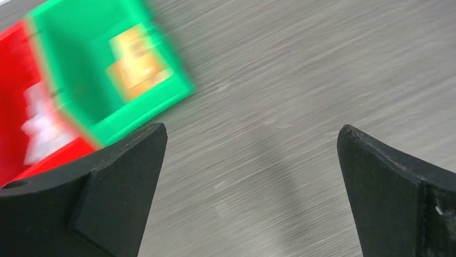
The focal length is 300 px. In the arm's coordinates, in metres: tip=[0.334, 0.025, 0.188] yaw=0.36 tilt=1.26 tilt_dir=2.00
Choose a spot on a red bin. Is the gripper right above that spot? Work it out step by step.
Red bin: pixel (2, 67)
Where the gripper would land: (288, 174)
Error right in the image ~ -0.342 m
Error up in the image ~ 0.131 m
Image right, in the arm's axes = (cos(yaw), sin(yaw)) = (cos(0.36), sin(0.36)) = (0.936, 0.352)
Image up, in the arm's axes = (-sin(yaw), cos(yaw)) = (-0.352, 0.936)
Move = error right * image right + error up * image up = -0.342 * (0.936, 0.352) + 0.131 * (-0.352, 0.936) = (-0.366, 0.002) m
New position = tip + move = (0.334, 0.025) + (-0.366, 0.002) = (-0.032, 0.027) m
Length of the move = sqrt((-0.366)**2 + 0.002**2) = 0.366 m
Lined up (within 0.02 m)? 0.366 >= 0.02, so no
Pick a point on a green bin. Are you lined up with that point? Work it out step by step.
Green bin: pixel (97, 10)
Where the gripper would land: (288, 174)
Error right in the image ~ -0.224 m
Error up in the image ~ 0.199 m
Image right, in the arm's axes = (cos(yaw), sin(yaw)) = (cos(0.36), sin(0.36)) = (0.936, 0.352)
Image up, in the arm's axes = (-sin(yaw), cos(yaw)) = (-0.352, 0.936)
Move = error right * image right + error up * image up = -0.224 * (0.936, 0.352) + 0.199 * (-0.352, 0.936) = (-0.280, 0.107) m
New position = tip + move = (0.334, 0.025) + (-0.280, 0.107) = (0.054, 0.132) m
Length of the move = sqrt((-0.280)**2 + 0.107**2) = 0.300 m
Lined up (within 0.02 m)? 0.300 >= 0.02, so no
